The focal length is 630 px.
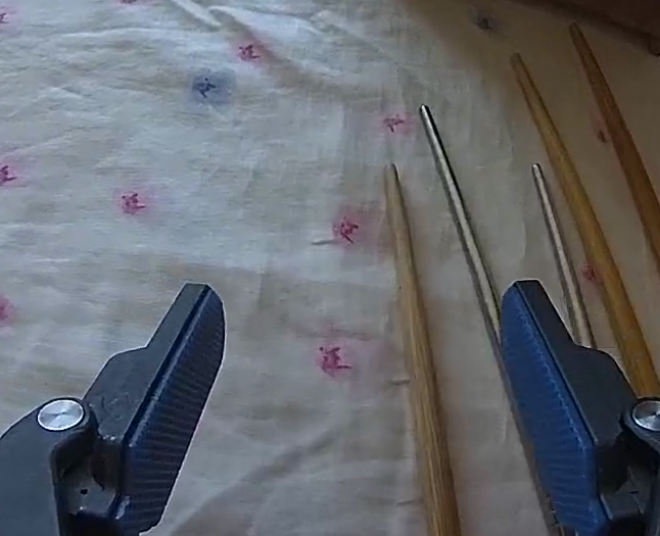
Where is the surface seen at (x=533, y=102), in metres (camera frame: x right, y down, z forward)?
(0.070, -0.055, 0.201)

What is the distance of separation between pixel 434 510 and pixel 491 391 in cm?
3.5

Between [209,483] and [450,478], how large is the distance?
56mm

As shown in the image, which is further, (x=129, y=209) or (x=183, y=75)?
(x=183, y=75)

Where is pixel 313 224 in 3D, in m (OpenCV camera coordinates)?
(-0.005, -0.012, 0.169)

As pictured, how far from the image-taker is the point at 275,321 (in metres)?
0.156

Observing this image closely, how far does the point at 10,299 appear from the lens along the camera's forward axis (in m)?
0.143

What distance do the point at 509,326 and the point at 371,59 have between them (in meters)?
0.117

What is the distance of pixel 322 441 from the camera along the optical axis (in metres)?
0.145

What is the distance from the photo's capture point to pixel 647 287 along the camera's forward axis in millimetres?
181

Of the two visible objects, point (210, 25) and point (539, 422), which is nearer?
point (539, 422)

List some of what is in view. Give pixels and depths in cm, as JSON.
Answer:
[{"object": "wooden chopstick", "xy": [428, 404], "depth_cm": 15.0}]

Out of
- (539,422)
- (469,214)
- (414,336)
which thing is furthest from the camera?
(469,214)

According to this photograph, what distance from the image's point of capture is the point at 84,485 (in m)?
0.076

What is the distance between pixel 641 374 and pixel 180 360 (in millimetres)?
130

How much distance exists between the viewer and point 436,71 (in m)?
0.201

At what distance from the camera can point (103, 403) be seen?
0.287 feet

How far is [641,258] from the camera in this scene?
0.605ft
